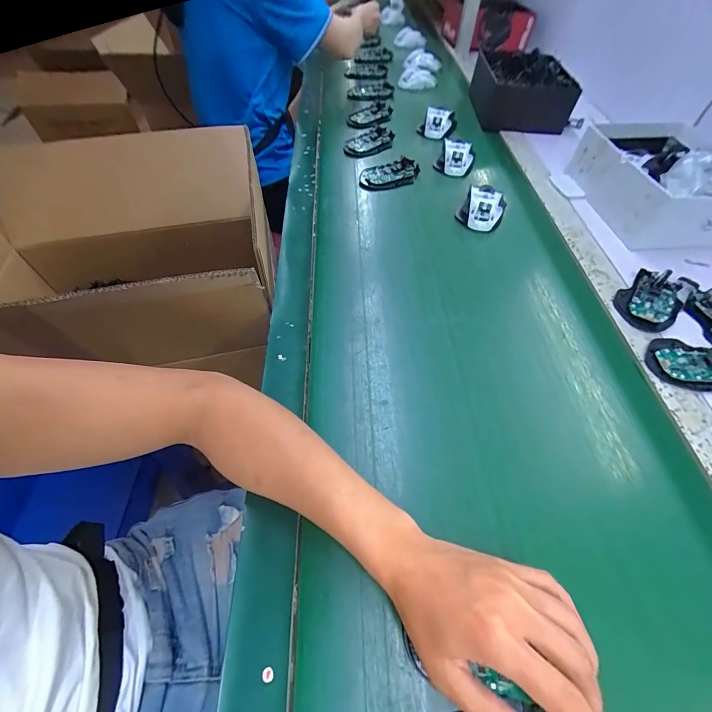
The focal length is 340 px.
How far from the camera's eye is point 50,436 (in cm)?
22.6

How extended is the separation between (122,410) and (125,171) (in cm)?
106.3

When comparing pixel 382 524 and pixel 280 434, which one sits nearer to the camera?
pixel 382 524

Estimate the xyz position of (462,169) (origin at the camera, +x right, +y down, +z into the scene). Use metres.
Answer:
(0.206, -0.362, 0.666)

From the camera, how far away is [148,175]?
94.6 cm

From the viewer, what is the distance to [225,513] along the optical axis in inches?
18.27

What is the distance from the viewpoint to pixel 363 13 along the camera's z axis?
3.159 feet

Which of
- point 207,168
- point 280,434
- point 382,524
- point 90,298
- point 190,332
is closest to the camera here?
point 382,524

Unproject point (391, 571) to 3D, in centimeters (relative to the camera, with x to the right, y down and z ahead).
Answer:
(2.5, 15.1, 24.1)

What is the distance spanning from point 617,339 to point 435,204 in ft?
1.189

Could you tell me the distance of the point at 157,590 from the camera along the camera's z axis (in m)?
0.397

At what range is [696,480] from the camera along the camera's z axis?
0.341 metres

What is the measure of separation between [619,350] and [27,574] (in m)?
0.646

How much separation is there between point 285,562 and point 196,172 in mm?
922

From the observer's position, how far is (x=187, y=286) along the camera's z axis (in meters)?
0.389

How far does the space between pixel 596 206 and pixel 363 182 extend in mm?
420

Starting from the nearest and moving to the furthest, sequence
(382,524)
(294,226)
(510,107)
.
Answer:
(382,524)
(294,226)
(510,107)

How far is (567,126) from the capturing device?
801 mm

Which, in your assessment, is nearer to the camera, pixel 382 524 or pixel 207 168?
pixel 382 524

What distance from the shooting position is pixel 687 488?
1.104ft

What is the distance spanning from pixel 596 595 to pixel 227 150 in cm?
96.1

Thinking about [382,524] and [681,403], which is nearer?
[382,524]

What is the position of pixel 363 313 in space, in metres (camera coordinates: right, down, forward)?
(0.009, -0.056, 0.454)
